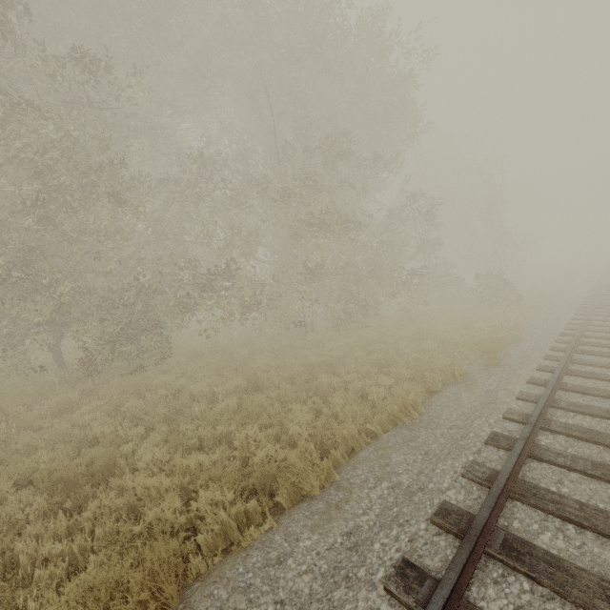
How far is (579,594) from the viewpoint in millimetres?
2643

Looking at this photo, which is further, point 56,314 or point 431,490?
point 56,314

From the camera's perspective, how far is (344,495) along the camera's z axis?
4.25 m

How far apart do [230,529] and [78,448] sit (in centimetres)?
470

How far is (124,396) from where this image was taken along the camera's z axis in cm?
831

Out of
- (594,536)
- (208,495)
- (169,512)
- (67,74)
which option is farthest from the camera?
(67,74)

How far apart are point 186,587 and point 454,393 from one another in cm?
611

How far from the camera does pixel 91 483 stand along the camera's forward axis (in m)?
5.29

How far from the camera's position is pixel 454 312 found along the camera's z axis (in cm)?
1755

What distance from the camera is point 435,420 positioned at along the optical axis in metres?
5.95

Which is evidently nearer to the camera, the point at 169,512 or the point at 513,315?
the point at 169,512

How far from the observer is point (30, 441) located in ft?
21.1

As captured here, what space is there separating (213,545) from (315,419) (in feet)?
12.1

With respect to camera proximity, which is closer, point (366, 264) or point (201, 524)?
point (201, 524)

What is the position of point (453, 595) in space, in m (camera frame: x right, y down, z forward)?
(1.31, 2.56, 2.69)

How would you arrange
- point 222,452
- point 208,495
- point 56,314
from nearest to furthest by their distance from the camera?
point 208,495 → point 222,452 → point 56,314

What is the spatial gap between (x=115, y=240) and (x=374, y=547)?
10.3m

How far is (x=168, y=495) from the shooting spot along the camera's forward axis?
15.6ft

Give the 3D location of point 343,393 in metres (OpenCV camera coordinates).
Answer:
(1.04, 2.38, 8.24)

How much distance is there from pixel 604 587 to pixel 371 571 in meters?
2.01

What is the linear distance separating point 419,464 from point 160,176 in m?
13.9

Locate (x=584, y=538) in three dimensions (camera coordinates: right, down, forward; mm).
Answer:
(2932, 2443, 3197)

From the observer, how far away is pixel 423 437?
5453mm
